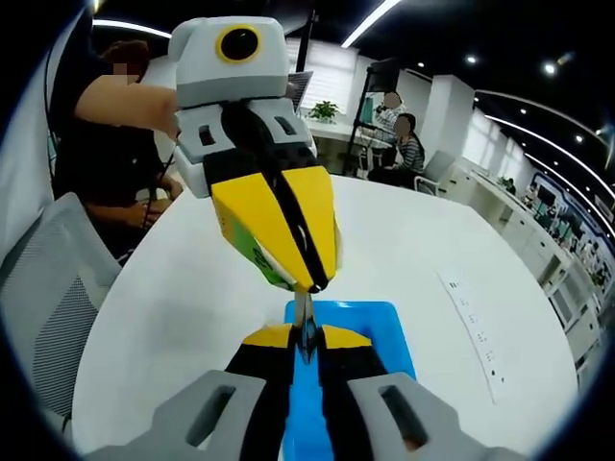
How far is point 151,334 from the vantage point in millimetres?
162

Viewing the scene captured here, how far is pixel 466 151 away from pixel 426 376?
5.167 m

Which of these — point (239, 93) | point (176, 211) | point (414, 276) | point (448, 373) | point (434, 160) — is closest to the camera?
point (239, 93)

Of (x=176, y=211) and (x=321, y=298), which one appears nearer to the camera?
(x=321, y=298)

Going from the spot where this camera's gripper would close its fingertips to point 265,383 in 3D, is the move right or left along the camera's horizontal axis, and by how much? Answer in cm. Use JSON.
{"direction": "left", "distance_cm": 1.9}

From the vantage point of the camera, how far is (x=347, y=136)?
1.798 m

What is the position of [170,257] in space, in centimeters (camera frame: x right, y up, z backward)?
(-21.7, -3.8, -26.4)

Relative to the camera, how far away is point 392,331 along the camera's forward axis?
187 millimetres

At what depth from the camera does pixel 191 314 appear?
203 mm

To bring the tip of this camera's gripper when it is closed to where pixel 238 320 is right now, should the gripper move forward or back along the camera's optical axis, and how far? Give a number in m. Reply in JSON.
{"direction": "forward", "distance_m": 0.089}

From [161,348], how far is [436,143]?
4.130 meters

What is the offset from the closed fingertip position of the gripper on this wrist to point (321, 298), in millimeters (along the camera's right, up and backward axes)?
(13, -25, -137)

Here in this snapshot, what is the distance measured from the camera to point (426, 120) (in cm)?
306.9

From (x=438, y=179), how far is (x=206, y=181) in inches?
87.65

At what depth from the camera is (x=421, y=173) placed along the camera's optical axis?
1.731 metres

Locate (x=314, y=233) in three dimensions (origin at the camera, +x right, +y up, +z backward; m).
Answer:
(0.002, 0.000, -0.070)

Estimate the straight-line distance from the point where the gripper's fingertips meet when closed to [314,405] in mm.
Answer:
107

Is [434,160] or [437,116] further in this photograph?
[437,116]

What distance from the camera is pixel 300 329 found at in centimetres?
9.2

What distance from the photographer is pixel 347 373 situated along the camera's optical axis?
6.3cm

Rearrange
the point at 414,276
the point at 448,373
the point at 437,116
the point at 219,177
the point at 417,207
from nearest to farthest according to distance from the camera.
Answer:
1. the point at 219,177
2. the point at 448,373
3. the point at 414,276
4. the point at 417,207
5. the point at 437,116

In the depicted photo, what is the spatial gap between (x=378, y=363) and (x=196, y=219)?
0.387 meters

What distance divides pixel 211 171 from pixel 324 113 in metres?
2.997

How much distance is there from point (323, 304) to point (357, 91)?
4.324 meters

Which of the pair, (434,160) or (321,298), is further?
(434,160)

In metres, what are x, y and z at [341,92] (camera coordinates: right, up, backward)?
(0.645, 2.785, -3.263)

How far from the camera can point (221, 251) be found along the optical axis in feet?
0.984
